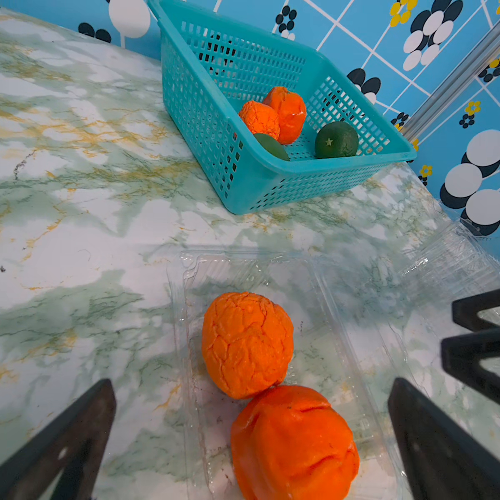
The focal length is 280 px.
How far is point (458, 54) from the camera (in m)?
0.677
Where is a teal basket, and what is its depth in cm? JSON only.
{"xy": [223, 61], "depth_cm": 41.3}
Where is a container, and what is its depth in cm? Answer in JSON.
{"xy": [206, 273], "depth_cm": 26.7}
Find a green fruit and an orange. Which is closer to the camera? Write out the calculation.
Green fruit: at (337, 138), depth ~ 45.8 cm
Orange: at (248, 330), depth ~ 18.8 cm
Compare the depths: 18.8 < 45.8
Closer to the camera: orange
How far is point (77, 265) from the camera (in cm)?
21.7
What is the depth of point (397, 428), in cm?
9.1
